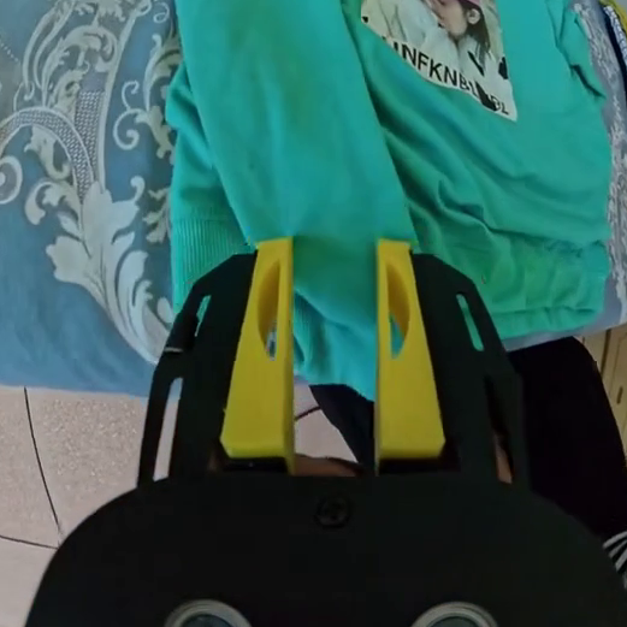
**Question:** Given the spot at <86, 201> and the spot at <620, 255>, return the one closer to the camera.
**Answer:** The spot at <86, 201>.

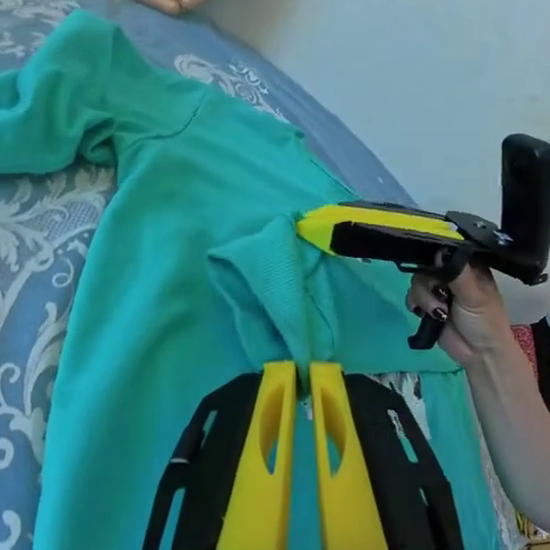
**Question:** Given the spot at <360, 145> and the spot at <117, 224>, return the one closer to the camera.
**Answer:** The spot at <117, 224>.

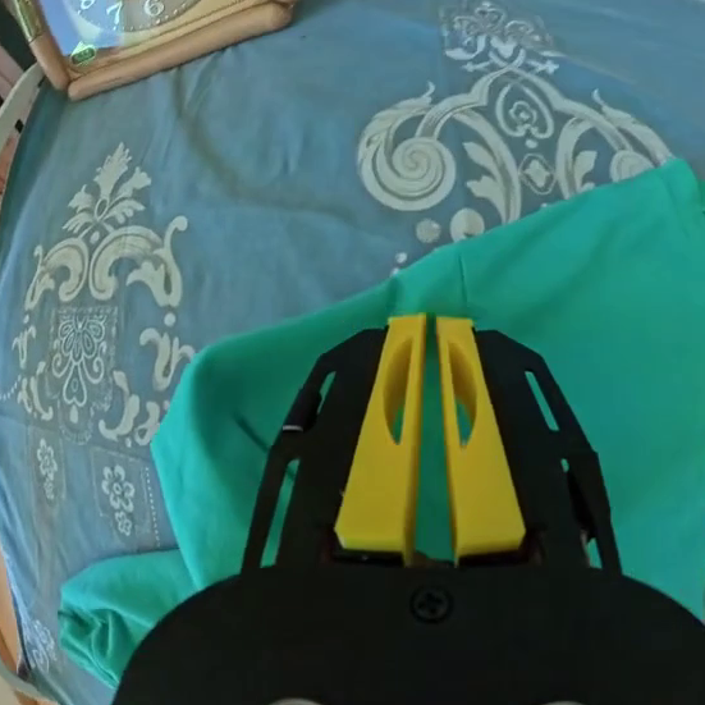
**Question:** Given the spot at <653, 390> and the spot at <576, 100>, return the one closer to the camera.
**Answer:** The spot at <653, 390>.

